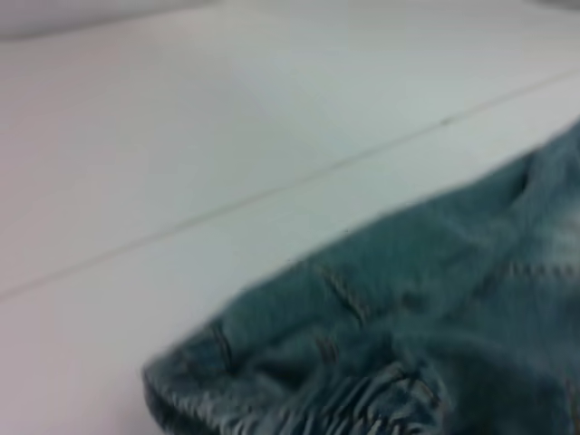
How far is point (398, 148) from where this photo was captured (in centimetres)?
52.3

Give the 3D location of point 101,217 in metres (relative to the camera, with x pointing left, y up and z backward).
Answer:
(0.144, 0.002, -0.436)

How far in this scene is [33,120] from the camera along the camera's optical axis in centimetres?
59.5

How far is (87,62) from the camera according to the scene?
754 millimetres

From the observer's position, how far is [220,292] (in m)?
0.359

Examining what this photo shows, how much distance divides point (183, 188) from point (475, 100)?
0.349 m

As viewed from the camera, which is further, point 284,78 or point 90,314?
point 284,78

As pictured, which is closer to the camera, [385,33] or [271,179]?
[271,179]

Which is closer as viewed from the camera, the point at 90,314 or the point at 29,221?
the point at 90,314

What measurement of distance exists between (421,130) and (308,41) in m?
0.329

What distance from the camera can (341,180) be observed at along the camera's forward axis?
475mm

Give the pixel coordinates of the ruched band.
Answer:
(344, 408)

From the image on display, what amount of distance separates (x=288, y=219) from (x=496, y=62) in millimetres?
450

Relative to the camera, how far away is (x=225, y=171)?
493mm

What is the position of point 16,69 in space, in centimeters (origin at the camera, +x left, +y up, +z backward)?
(35.2, 19.9, -73.5)

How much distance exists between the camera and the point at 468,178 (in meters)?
0.474

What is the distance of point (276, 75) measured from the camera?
699mm

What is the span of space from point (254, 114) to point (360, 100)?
0.403 feet
